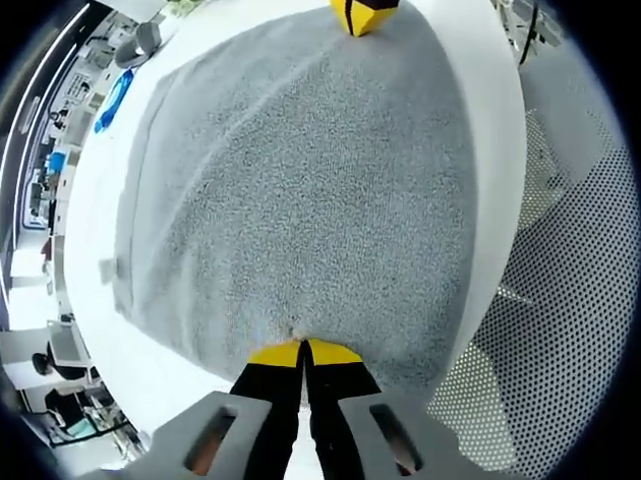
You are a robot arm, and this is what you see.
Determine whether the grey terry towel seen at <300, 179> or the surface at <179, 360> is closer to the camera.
The grey terry towel seen at <300, 179>

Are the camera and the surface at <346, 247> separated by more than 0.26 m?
No

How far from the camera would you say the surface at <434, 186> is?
0.105 m

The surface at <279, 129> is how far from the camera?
0.130 m

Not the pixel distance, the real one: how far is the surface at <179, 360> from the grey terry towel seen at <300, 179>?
0.198 m

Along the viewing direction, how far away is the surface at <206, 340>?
0.140 m

